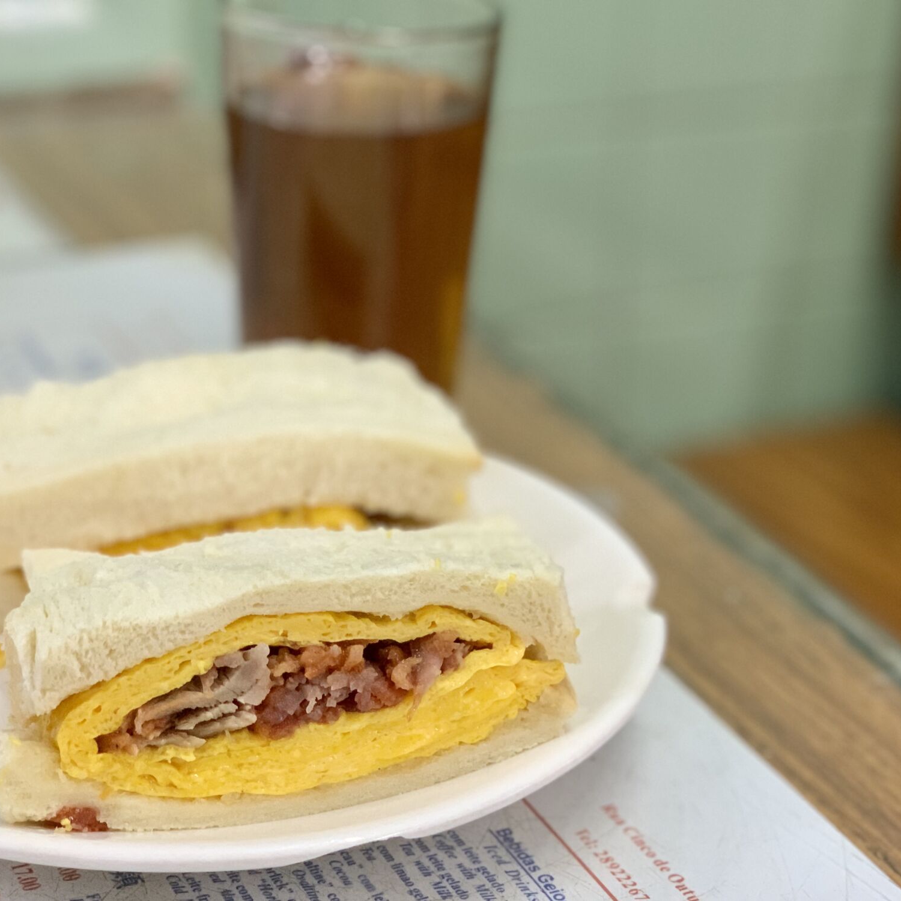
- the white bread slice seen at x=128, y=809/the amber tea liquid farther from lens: the amber tea liquid
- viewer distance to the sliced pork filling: 39.4 cm
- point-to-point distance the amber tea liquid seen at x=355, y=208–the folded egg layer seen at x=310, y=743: 18.4 cm
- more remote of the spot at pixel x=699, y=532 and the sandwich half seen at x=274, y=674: the spot at pixel x=699, y=532
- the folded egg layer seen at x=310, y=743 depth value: 39.3 cm
